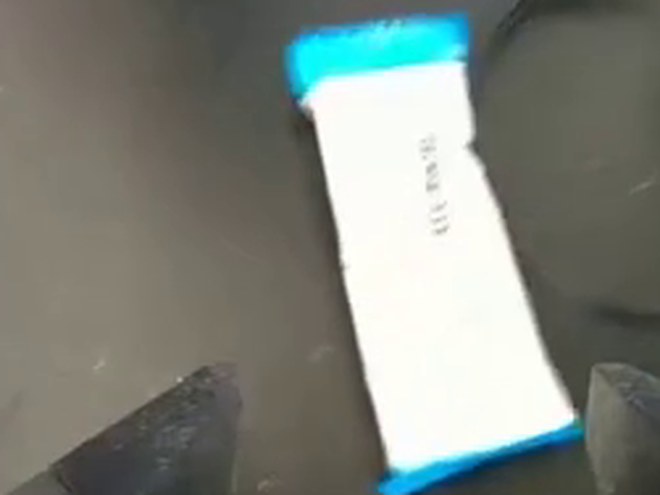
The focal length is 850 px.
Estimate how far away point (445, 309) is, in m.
0.143
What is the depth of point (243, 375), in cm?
15.0
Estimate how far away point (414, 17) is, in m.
0.178
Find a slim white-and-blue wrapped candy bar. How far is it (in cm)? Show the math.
Pixel: (424, 251)
Opposite edges: (382, 20), (480, 465)
Size in the image = sqrt((480 - 382)^2 + (465 - 20)^2) = 456 px
Actual size: about 8.3 cm
Depth = focal length * actual size / size in the image = 850 * 8.3 / 456 = 15.5 cm
